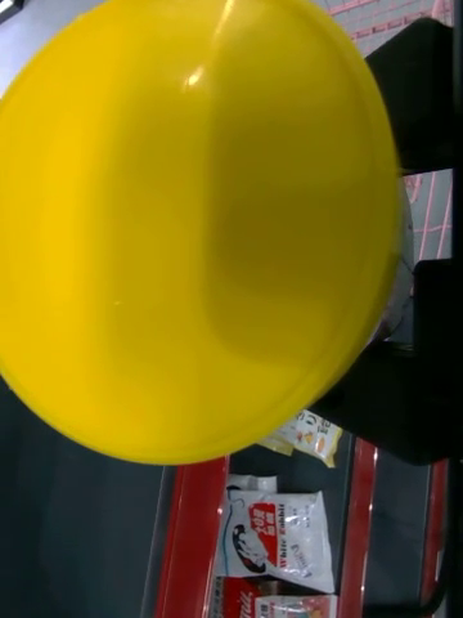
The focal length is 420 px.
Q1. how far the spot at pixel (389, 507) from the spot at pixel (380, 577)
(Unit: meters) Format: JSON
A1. {"answer_m": 0.148}

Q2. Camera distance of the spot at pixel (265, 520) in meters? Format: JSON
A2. {"answer_m": 0.647}

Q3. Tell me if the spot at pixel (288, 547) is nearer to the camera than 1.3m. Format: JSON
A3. {"answer": true}

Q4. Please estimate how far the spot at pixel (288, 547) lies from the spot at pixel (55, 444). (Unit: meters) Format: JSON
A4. {"answer_m": 0.420}

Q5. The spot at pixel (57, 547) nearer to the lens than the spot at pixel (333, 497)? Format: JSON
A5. {"answer": true}

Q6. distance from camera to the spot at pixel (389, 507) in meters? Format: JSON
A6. {"answer_m": 0.940}

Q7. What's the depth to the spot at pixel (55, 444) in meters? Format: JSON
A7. {"answer_m": 0.384}

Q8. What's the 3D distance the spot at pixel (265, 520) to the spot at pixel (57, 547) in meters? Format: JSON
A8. {"answer_m": 0.373}

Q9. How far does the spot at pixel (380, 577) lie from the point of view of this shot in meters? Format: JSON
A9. {"answer_m": 0.927}

